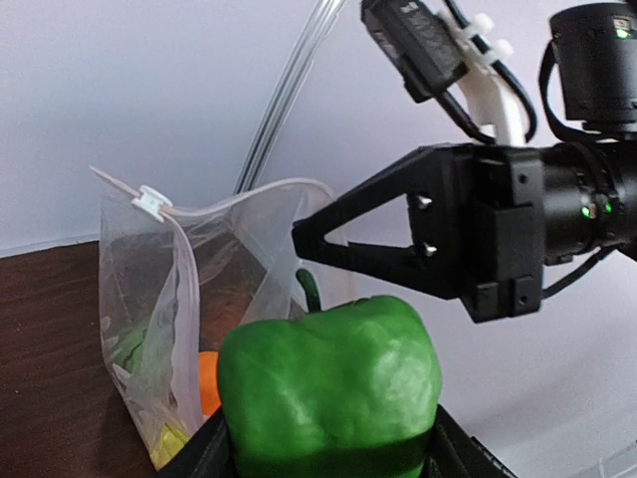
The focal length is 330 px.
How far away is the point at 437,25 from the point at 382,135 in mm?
444

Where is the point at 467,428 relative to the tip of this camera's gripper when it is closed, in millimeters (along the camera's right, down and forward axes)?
(257, 276, 425)

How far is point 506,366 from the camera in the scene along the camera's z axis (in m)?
0.469

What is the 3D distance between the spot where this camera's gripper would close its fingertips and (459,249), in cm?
8.7

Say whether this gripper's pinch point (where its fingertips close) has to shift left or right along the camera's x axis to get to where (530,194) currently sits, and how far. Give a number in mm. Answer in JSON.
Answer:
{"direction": "right", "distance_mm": 71}

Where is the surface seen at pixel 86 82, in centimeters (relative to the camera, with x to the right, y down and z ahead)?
(-34.3, -23.8, 35.1)

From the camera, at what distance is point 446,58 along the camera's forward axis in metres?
0.117

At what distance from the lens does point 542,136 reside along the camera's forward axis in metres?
0.398

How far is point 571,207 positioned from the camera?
119 millimetres

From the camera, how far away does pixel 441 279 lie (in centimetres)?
14.0

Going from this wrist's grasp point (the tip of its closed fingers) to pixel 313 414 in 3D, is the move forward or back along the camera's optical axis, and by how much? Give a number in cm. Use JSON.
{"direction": "back", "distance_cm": 2.2}

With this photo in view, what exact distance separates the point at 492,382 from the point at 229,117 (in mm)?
677

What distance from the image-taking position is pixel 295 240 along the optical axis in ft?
0.525

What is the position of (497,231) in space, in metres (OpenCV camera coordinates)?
(0.060, -0.006, 0.108)

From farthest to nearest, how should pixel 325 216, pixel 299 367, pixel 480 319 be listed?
1. pixel 325 216
2. pixel 480 319
3. pixel 299 367

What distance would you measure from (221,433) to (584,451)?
2.146ft

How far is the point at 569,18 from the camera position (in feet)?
0.349

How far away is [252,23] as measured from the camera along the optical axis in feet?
1.590

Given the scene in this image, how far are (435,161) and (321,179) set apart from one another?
0.509m

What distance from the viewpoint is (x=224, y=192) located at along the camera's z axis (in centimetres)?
71.5

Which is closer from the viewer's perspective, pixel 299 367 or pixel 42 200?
pixel 299 367

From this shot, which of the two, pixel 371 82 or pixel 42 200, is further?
pixel 371 82

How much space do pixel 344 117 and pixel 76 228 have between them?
20.69 inches

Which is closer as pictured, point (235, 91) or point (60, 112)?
point (60, 112)

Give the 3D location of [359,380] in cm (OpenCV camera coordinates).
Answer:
(0.8, 3.0, 7.2)

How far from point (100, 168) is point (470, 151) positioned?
0.551m

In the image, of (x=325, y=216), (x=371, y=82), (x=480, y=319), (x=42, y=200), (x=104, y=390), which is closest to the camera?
(x=480, y=319)
